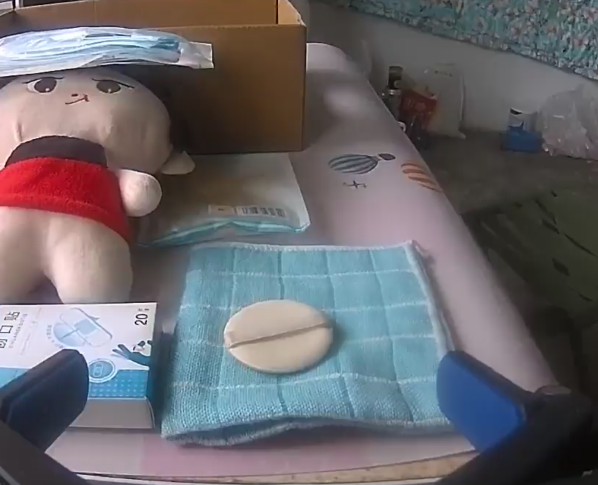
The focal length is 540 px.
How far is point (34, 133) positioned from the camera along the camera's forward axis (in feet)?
0.983

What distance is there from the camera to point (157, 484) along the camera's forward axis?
20.1 cm

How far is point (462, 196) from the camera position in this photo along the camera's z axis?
5.003 ft

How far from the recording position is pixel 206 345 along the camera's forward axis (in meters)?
0.249

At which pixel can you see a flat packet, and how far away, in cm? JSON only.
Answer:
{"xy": [231, 209], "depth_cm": 35.6}

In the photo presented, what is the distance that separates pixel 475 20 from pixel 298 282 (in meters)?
1.724

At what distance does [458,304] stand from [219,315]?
0.141 m

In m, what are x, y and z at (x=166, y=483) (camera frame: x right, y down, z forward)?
(-0.053, 0.099, 0.202)

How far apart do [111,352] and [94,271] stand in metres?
0.059

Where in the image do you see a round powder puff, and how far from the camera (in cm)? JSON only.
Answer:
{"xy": [279, 340], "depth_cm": 24.8}

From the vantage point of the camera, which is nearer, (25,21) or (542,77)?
(25,21)

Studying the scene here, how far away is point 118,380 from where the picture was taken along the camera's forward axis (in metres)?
0.214

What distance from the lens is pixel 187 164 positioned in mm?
370

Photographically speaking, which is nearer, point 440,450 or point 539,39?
point 440,450

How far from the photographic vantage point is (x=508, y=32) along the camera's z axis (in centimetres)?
172.6

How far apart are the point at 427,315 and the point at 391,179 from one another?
8.01 inches

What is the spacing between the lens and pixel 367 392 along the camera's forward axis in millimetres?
222

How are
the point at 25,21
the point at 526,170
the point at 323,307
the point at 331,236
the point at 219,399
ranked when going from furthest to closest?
1. the point at 526,170
2. the point at 25,21
3. the point at 331,236
4. the point at 323,307
5. the point at 219,399

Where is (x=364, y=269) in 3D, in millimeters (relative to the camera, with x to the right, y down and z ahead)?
(37, 15, 303)
